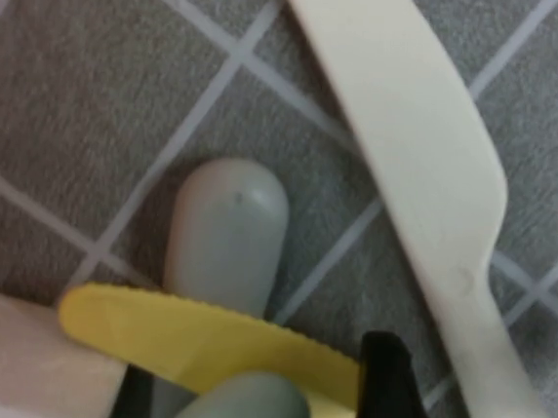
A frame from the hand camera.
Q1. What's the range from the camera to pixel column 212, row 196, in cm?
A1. It's about 10.9 centimeters away.

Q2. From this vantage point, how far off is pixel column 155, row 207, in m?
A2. I'd say 0.120 meters.

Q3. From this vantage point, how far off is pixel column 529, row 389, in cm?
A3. It's 12.7 centimeters away.

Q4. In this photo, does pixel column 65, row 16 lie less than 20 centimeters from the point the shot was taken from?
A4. Yes

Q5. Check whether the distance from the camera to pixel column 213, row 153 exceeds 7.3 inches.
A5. No

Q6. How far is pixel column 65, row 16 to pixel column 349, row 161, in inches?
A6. I'd say 2.4 inches.

